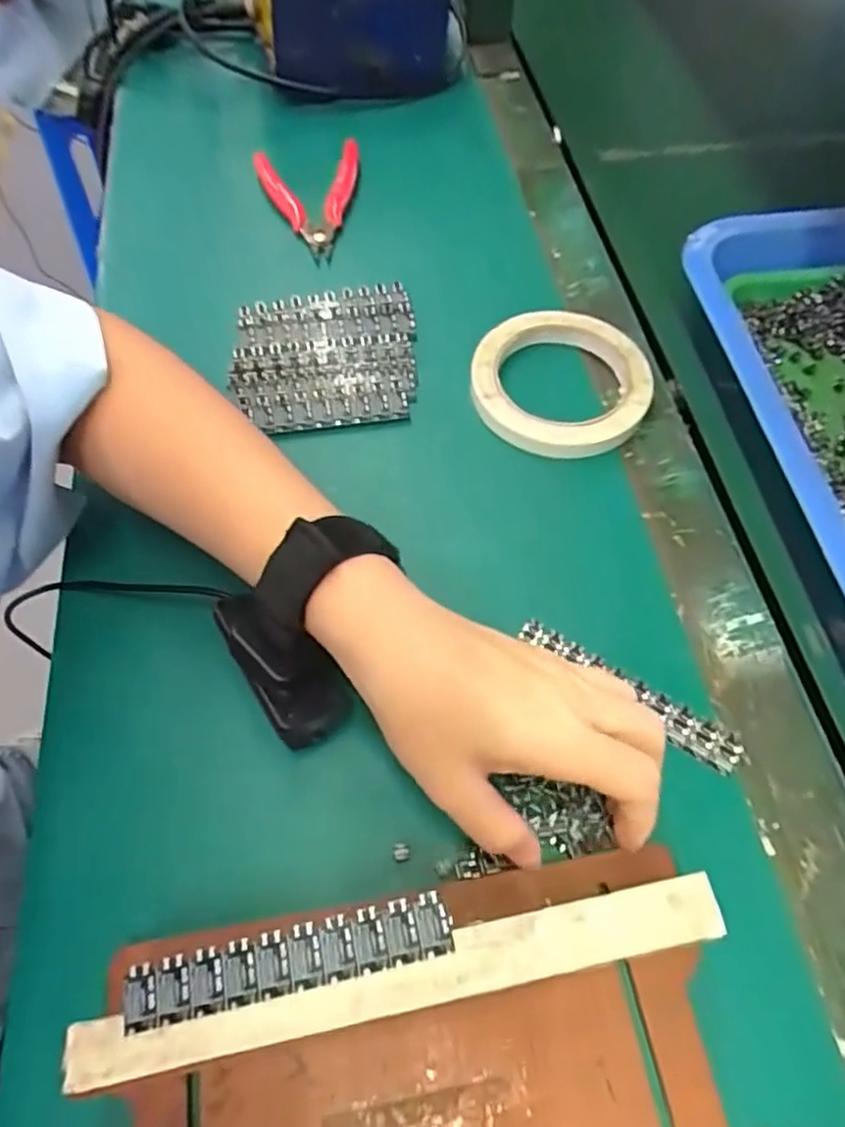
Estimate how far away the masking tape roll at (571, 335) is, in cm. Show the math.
Opposite edges: (470, 384), (655, 384)
Actual span ≈ 10.9 cm
Span in the image = 655 − 470 = 185 px
Focal length ≈ 680 px
Depth = focal length × actual span ÷ span in the image = 680 × 10.9 ÷ 185 = 40.1 cm
